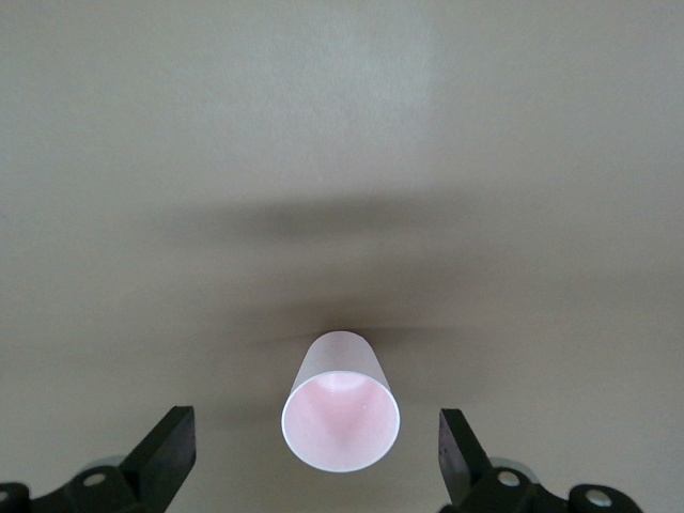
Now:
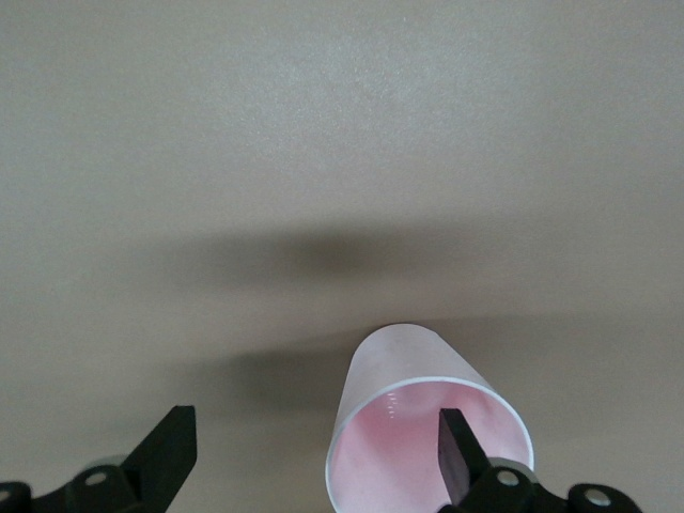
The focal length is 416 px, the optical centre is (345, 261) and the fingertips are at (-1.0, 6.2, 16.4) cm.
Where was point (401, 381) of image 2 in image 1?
[337, 370]
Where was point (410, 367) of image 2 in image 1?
[344, 361]
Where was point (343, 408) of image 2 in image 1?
[295, 381]
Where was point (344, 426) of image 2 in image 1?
[296, 392]
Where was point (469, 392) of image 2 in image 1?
[377, 387]
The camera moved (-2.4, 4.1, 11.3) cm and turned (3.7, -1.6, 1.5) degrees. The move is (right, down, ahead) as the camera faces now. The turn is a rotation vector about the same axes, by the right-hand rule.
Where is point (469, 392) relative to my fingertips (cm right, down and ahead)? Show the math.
In image 1: (377, 387)
Lens distortion: small
Corrected for the turn = (377, 387) rotated by (-3.7, 1.6, -1.5) degrees = (393, 416)
Disparity in x = 393 - 469 = -76 px
Pixels from centre = 393 - 345 = 48 px
Depth = (focal length × move right - pixels from centre × move ahead) / disparity = (416 × (-2.4) - 48 × 11.3) / (-76) = (-998.4 - 542.4) / (-76) = -1540.8 / (-76) = 20.3 cm
Right of the camera = (x - centre x) × depth / focal length = (469 - 345) × 20.3 / 416 = 6.1 cm
Down from the camera = (y - centre y) × depth / focal length = (392 - 261) × 20.3 / 416 = 6.4 cm
From the fingertips = (right, down, depth) - fingertips = (6.1, 6.4, 20.3) - (-1.0, 6.2, 16.4) = (7.1, 0.2, 3.9) cm
Between the fingers? no
